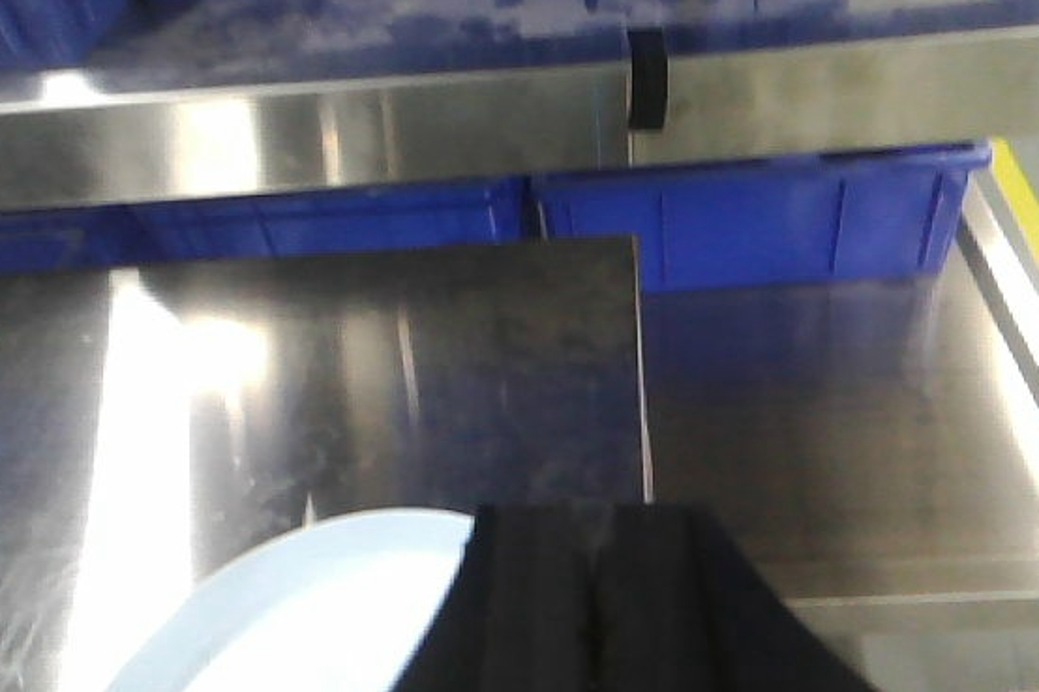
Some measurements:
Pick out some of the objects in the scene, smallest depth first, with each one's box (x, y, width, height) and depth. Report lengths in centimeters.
black clip: [628, 28, 40, 103], 45.8 cm
blue plastic crate: [535, 144, 455, 147], 102.3 cm

